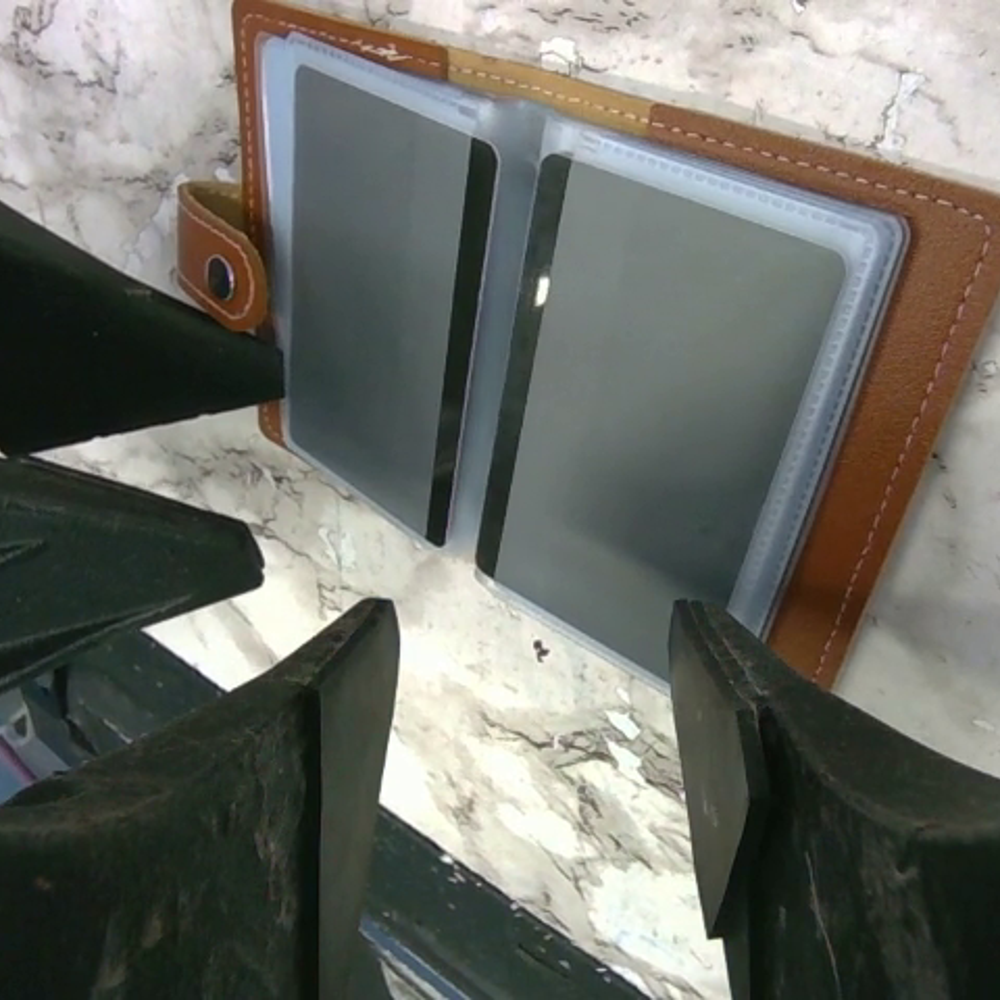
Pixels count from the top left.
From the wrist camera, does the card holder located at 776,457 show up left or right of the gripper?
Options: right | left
right

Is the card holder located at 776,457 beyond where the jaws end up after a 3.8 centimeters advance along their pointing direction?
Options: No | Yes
No

